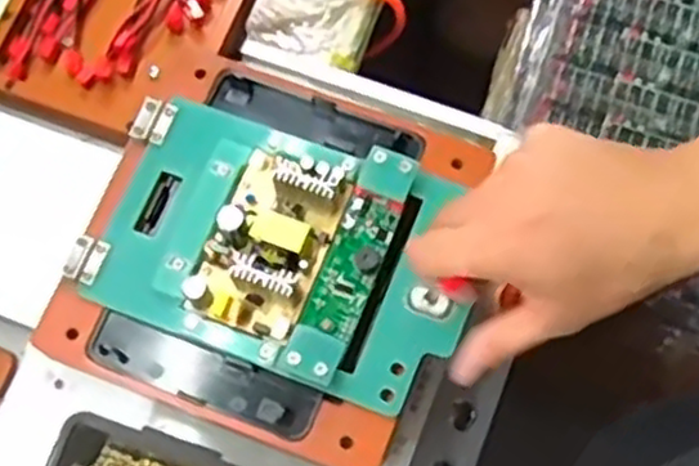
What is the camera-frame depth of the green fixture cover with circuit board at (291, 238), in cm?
45.7
